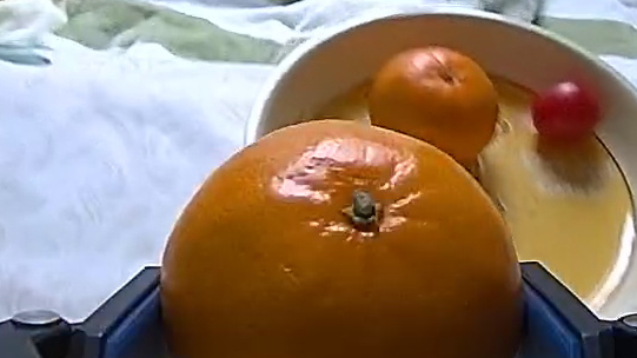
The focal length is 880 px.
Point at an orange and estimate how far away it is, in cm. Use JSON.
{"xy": [339, 273], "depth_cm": 11.3}
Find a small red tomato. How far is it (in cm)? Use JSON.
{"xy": [568, 108], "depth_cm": 40.3}
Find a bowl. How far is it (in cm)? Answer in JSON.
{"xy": [522, 55], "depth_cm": 43.6}
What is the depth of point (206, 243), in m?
0.12
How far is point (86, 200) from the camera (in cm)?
37.2
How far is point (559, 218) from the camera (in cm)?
38.4
